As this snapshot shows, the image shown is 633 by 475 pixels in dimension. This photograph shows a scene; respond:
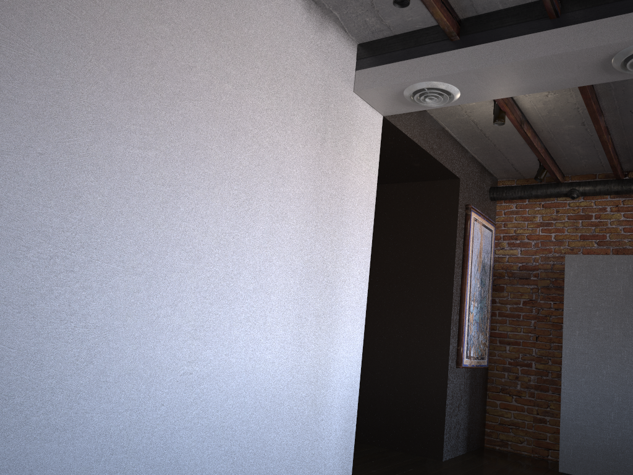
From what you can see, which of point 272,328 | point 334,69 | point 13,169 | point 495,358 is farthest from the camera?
point 495,358

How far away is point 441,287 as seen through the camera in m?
4.81

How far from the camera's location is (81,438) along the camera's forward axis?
186 centimetres

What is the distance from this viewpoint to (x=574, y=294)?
457cm

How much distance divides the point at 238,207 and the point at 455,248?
2.79 meters

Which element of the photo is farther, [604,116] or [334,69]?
[604,116]

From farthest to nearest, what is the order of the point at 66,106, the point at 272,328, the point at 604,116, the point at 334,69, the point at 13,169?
1. the point at 604,116
2. the point at 334,69
3. the point at 272,328
4. the point at 66,106
5. the point at 13,169

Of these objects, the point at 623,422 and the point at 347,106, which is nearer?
the point at 347,106

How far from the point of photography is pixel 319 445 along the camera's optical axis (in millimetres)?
3033

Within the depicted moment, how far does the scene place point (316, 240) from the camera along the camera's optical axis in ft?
9.92

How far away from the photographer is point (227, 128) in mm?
2451

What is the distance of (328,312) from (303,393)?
474 mm

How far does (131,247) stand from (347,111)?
1.75 m

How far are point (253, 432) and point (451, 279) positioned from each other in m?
2.70

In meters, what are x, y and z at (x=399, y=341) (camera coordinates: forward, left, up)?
(4.93, -0.74, -0.91)

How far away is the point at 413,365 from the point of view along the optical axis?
4.82 meters

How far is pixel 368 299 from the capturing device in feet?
17.0

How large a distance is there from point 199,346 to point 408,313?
2.95 m

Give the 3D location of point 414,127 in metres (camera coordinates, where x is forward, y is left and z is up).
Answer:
(4.10, -0.73, 0.85)

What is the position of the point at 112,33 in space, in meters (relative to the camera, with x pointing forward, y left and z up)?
(1.97, 0.73, 0.75)

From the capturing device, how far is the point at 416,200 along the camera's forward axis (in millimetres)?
5101

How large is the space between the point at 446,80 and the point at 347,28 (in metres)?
0.67

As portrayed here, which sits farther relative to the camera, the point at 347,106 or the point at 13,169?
the point at 347,106
